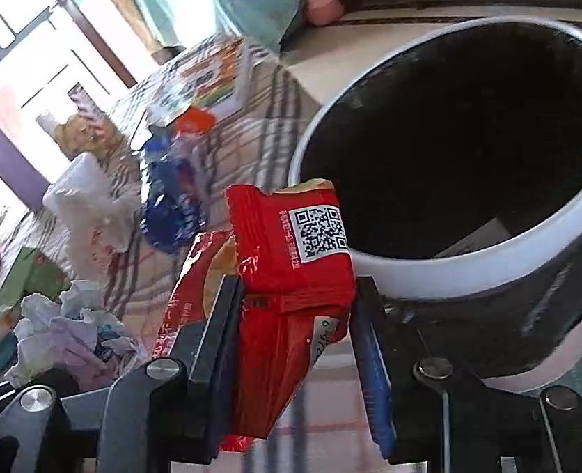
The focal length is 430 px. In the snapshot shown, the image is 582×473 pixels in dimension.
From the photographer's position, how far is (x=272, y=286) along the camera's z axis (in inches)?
4.50

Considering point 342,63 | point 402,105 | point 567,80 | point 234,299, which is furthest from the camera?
point 342,63

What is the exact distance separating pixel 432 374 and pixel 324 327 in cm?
4.0

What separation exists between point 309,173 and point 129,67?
2741 mm

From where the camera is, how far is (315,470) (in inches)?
6.29

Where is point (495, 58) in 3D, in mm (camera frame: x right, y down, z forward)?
(143, -119, 254)

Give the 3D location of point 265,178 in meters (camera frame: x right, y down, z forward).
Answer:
(-0.017, -0.039, 0.286)

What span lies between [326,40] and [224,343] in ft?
6.090

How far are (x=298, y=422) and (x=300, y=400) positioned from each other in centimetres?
1.0

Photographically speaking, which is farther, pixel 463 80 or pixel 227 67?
pixel 227 67

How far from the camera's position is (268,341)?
111 millimetres

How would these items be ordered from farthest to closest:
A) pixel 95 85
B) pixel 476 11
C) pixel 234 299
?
pixel 95 85
pixel 476 11
pixel 234 299

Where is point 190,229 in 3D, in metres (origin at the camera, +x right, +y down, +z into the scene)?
(-0.068, -0.004, 0.286)

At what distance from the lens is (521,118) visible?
26.7 centimetres

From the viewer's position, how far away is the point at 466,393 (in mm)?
73

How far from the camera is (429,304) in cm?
18.2

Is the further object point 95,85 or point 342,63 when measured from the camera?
point 95,85

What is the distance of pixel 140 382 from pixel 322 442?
115mm

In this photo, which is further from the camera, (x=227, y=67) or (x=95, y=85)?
(x=95, y=85)

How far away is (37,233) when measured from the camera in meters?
0.564

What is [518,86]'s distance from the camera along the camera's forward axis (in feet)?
0.831

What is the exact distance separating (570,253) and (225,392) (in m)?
0.139

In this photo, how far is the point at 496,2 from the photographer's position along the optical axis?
116.0cm
